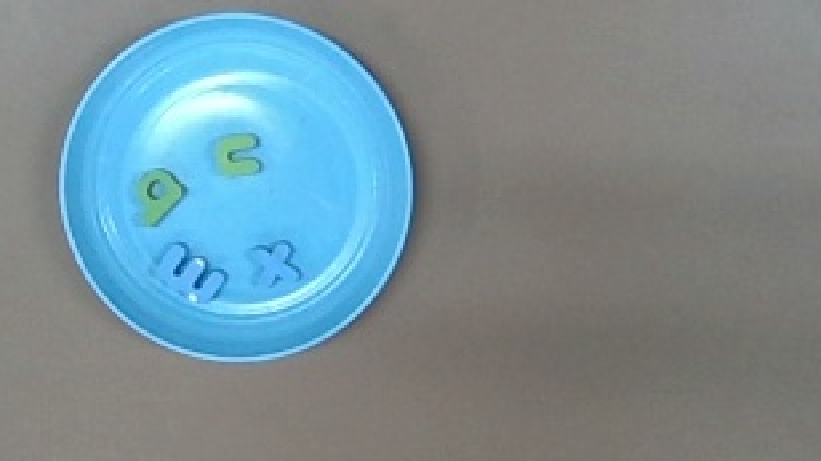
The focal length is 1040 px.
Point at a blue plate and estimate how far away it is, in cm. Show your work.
Position in the image: (238, 193)
Endpoints: (59, 187), (414, 187)
Apparent size = 414 − 59 = 355 px
True size ≈ 20.1 cm
Depth = focal length × true size ÷ apparent size = 1040 × 20.1 ÷ 355 = 58.9 cm
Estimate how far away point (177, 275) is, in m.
0.608
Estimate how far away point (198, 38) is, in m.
0.583
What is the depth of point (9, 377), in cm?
62.3
